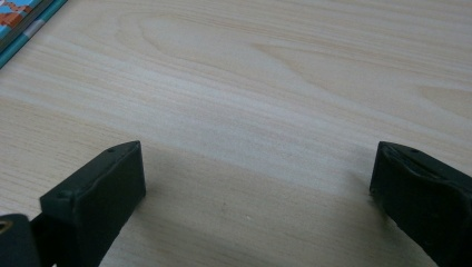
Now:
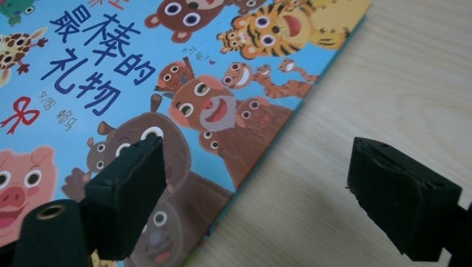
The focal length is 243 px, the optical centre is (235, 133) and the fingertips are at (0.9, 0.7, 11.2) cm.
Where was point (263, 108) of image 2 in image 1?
out of view
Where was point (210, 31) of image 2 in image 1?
out of view
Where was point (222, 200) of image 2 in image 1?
out of view
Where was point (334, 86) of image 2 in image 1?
[63, 19]
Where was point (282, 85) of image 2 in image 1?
out of view
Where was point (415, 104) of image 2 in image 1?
[133, 19]
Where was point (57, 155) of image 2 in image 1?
out of view
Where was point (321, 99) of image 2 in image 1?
[48, 31]
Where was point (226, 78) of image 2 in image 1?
out of view
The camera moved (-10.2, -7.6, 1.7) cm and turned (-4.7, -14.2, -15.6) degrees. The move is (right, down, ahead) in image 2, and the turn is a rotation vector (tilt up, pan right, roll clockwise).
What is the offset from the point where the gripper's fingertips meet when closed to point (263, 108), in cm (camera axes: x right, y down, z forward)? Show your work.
Same point in image 1: out of view, so can't triangulate
Depth by eye ≈ 13.2 cm
Right of the camera = (x - centre x) * depth / focal length = (263 - 235) * 13.2 / 243 = 1.5 cm
Down from the camera = (y - centre y) * depth / focal length = (108 - 133) * 13.2 / 243 = -1.4 cm
From the fingertips = (right, down, depth) - fingertips = (1.5, -1.4, 13.2) - (0.9, 0.7, 11.2) = (0.6, -2.1, 2.0) cm
If I closed now, would that point be between the fingertips? no
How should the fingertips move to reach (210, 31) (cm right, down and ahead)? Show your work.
Same point in image 1: out of view, so can't triangulate
Depth by eye ≈ 15.7 cm
Right of the camera = (x - centre x) * depth / focal length = (210 - 235) * 15.7 / 243 = -1.6 cm
Down from the camera = (y - centre y) * depth / focal length = (31 - 133) * 15.7 / 243 = -6.6 cm
From the fingertips = (right, down, depth) - fingertips = (-1.6, -6.6, 15.7) - (0.9, 0.7, 11.2) = (-2.5, -7.3, 4.5) cm
If I closed now, would that point be between the fingertips? no
